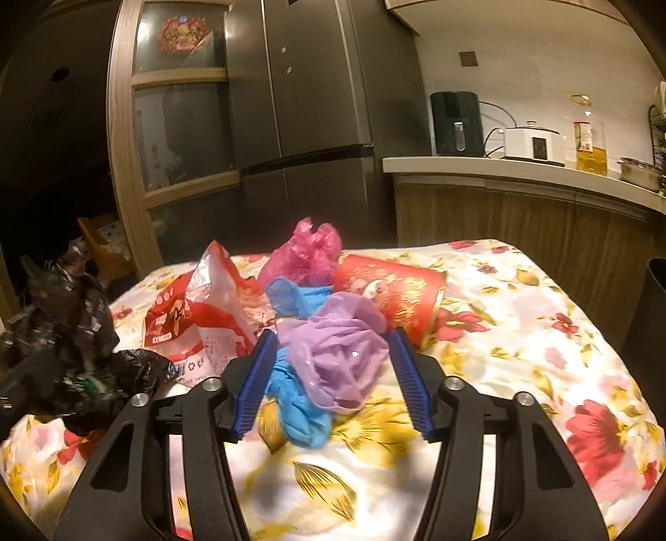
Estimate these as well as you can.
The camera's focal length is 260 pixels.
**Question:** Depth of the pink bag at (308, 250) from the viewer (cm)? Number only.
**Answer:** 29.0

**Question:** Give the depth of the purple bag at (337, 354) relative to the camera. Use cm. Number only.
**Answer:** 15.2

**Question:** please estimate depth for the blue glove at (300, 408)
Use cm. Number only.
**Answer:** 13.6

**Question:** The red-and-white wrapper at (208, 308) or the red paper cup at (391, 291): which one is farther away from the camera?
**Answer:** red paper cup

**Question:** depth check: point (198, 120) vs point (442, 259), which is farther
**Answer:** point (198, 120)

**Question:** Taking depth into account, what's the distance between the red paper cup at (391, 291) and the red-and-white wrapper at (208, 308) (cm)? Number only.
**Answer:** 13.0

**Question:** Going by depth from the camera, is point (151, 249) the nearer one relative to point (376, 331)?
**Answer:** no

